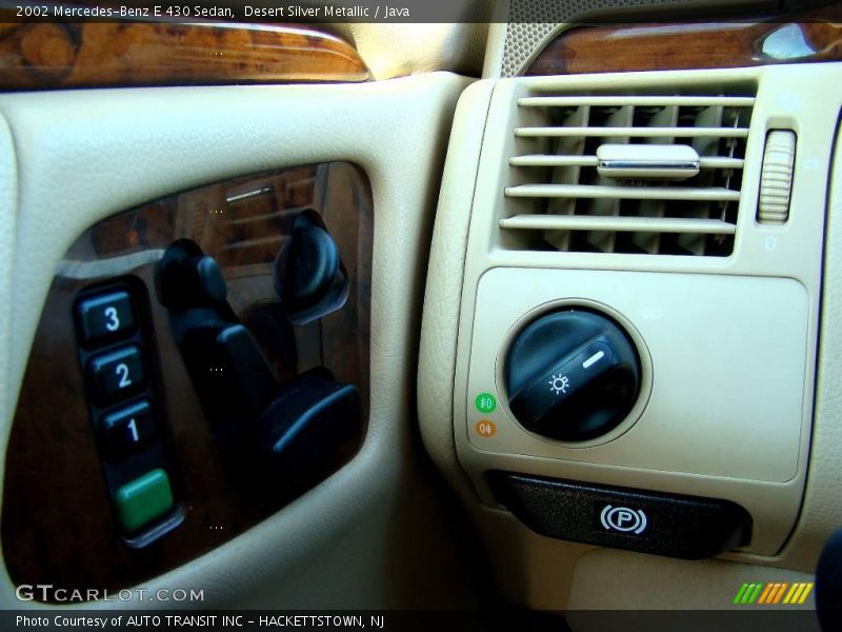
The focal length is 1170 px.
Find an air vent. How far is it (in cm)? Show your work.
Position in the image: (626, 175)
Edges: (508, 183), (742, 164)
Span in pixels = √((742 - 508)² + (183 - 164)²) = 235 px
Actual span ≈ 8.0 cm
Distance = focal length · actual span / span in pixels = 1170 · 8.0 / 235 = 39.8 cm
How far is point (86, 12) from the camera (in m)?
0.330
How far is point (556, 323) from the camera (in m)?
0.390
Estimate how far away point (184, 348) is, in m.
0.350
